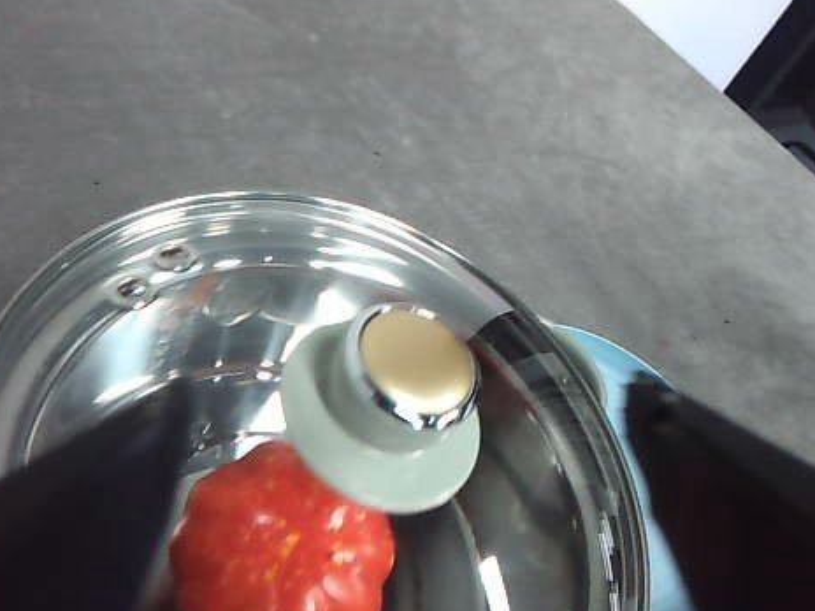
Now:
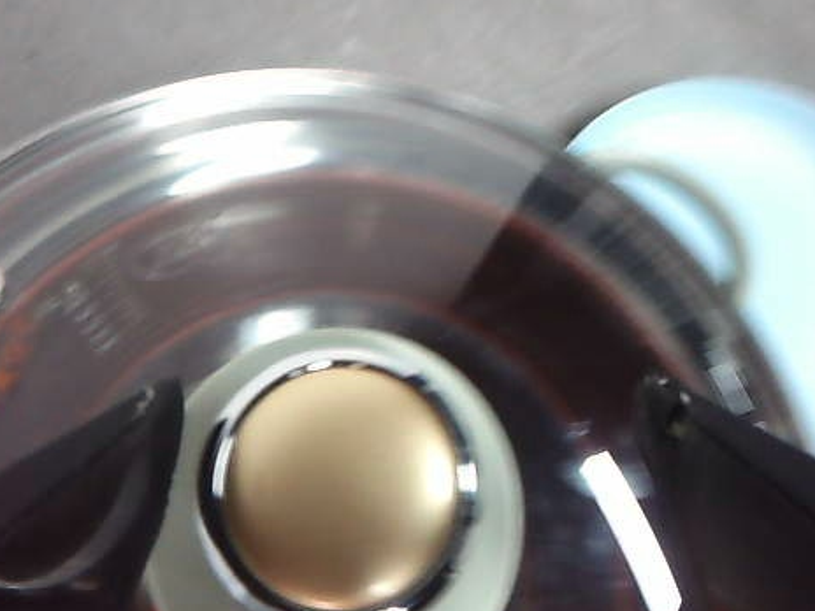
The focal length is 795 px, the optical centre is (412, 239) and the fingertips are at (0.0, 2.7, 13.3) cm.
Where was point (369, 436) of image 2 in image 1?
[432, 344]
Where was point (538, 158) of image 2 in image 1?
[505, 305]
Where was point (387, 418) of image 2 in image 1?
[441, 340]
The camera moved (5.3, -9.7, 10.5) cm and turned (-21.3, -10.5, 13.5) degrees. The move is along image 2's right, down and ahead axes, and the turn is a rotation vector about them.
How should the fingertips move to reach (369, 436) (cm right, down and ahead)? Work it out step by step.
In image 1: (432, 344)
Lens distortion: small
With the camera's turn undone = (432, 344) rotated by (21.3, 10.5, -13.5) degrees = (572, 19)
Disparity in y = 19 - 436 = -417 px
Pixels from centre = 19 - 239 = -220 px
Depth = (focal length * move down - pixels from centre * move ahead) / disparity = (795 * (-9.7) - (-220) * 10.5) / (-417) = (-7711.5 - (-2310)) / (-417) = -5401.5 / (-417) = 13.0 cm
Right of the camera = (x - centre x) * depth / focal length = (369 - 412) * 13.0 / 795 = -0.7 cm
Down from the camera = (y - centre y) * depth / focal length = (436 - 239) * 13.0 / 795 = 3.2 cm
From the fingertips = (right, down, depth) - fingertips = (-0.7, 3.2, 13.0) - (0.0, 2.7, 13.3) = (-0.7, 0.5, -0.3) cm
Between the fingers? yes
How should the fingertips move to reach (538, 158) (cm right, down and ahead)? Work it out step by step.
In image 1: (505, 305)
Lens distortion: small
With the camera's turn undone = (505, 305) rotated by (21.3, 10.5, -13.5) degrees = (643, -44)
Disparity in y = -44 - 158 = -202 px
Pixels from centre = -44 - 239 = -283 px
Depth = (focal length * move down - pixels from centre * move ahead) / disparity = (795 * (-9.7) - (-283) * 10.5) / (-202) = (-7711.5 - (-2971.5)) / (-202) = -4740 / (-202) = 23.5 cm
Right of the camera = (x - centre x) * depth / focal length = (538 - 412) * 23.5 / 795 = 3.7 cm
Down from the camera = (y - centre y) * depth / focal length = (158 - 239) * 23.5 / 795 = -2.4 cm
From the fingertips = (right, down, depth) - fingertips = (3.7, -2.4, 23.5) - (0.0, 2.7, 13.3) = (3.7, -5.1, 10.2) cm
Between the fingers? no
